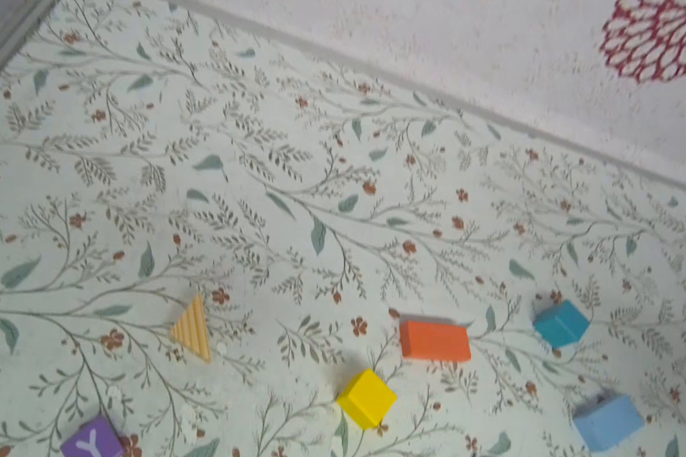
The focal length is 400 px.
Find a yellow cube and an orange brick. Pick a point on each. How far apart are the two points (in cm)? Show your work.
Yellow cube: at (367, 398), depth ≈ 30.8 cm
Orange brick: at (430, 341), depth ≈ 35.9 cm
Gap in the image plane ≈ 7.4 cm
Depth gap = 35.9 − 30.8 = 5.1 cm
Total distance = √(gap in the image plane² + depth gap²) = √(7.4² + 5.1²) = 9.0 cm
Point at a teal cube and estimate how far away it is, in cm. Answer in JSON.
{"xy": [561, 324], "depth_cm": 38.4}
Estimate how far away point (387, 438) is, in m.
0.329
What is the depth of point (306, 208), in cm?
41.0
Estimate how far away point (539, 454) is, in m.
0.353
